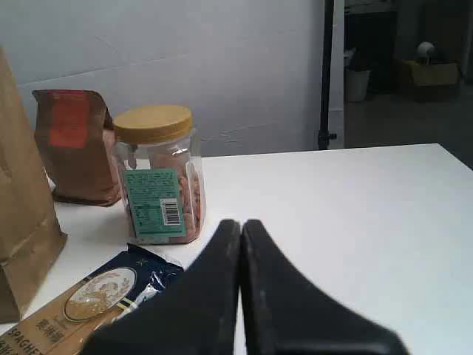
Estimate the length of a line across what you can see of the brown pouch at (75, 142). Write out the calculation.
Physical span: about 18.6 cm
Edges: (70, 89), (81, 203)
Span in pixels = sqrt((81 - 70)^2 + (203 - 89)^2) = 115 px
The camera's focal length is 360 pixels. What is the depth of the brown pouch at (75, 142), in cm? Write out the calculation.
Depth = focal length * physical span / span in pixels = 360 * 18.6 / 115 = 58.2 cm
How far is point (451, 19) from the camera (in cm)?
324.1
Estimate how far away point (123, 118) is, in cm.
44.6
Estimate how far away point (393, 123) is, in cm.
292.7
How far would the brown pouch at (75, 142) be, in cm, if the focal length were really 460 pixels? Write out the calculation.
Depth = focal length * physical span / span in pixels = 460 * 18.6 / 115 = 74.4 cm
